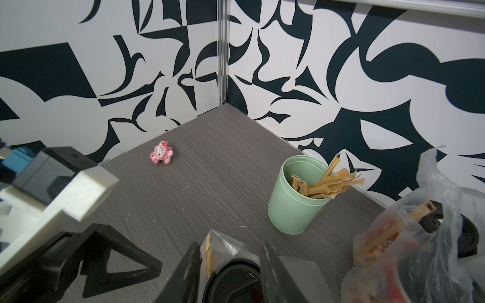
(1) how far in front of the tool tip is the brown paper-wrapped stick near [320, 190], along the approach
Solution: 15.2 cm
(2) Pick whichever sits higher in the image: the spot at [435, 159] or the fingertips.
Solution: The spot at [435, 159]
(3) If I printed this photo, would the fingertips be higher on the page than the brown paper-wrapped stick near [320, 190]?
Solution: No
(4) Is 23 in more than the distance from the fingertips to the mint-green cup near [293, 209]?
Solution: Yes
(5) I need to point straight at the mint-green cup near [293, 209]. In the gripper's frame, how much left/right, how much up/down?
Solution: Right: 11.9 cm, down: 16.1 cm
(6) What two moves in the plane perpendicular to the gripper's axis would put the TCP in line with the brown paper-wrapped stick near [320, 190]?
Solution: Right: 13.5 cm, down: 7.9 cm
